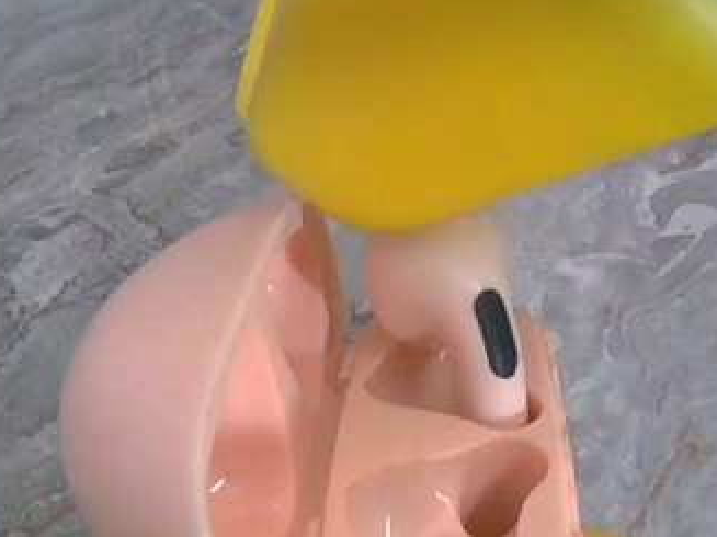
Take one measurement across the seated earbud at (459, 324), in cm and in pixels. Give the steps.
Physical size ≈ 1.1 cm
Edges: (391, 335), (512, 317)
Size in the image = √((512 − 391)² + (335 − 317)²) = 122 px
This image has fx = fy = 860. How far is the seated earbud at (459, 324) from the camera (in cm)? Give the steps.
Distance from the camera = focal length × physical size / size in the image = 860 × 1.1 / 122 = 7.8 cm
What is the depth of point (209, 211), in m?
0.41
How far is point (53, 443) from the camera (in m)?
0.31
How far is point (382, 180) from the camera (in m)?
0.07
